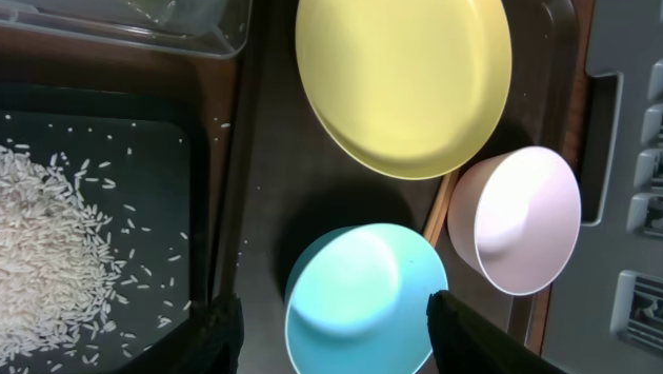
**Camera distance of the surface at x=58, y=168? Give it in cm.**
19.1

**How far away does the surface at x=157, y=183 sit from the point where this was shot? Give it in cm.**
21.0

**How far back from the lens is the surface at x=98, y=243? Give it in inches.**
7.9

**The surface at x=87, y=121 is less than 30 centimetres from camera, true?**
Yes

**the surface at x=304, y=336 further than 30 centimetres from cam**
No

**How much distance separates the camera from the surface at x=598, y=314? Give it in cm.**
31.7

